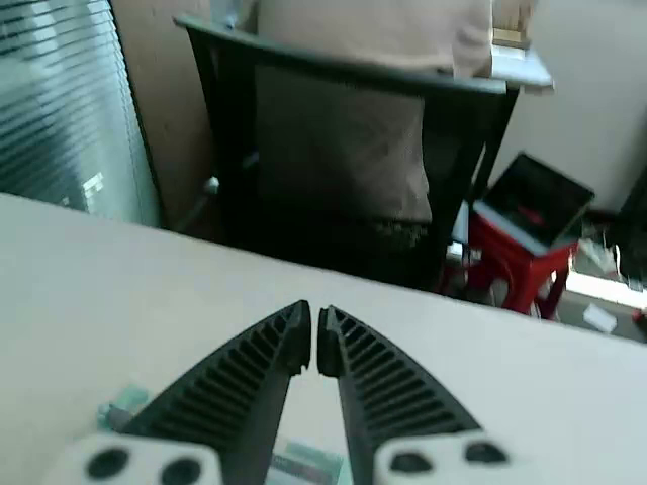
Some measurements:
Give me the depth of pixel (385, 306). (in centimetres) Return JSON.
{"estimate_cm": 57.5}
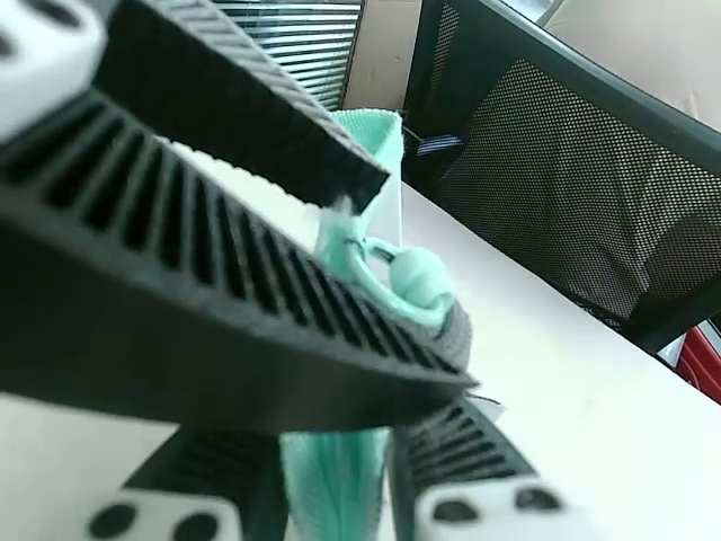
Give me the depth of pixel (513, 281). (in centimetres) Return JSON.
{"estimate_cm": 48.1}
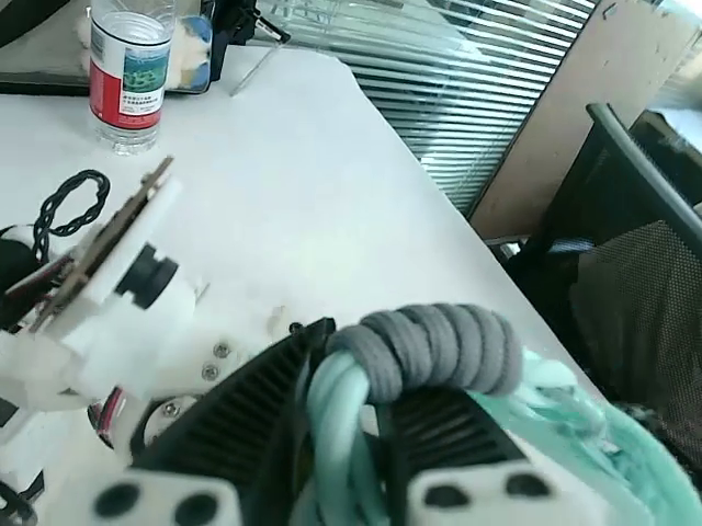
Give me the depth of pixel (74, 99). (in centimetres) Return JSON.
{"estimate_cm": 51.1}
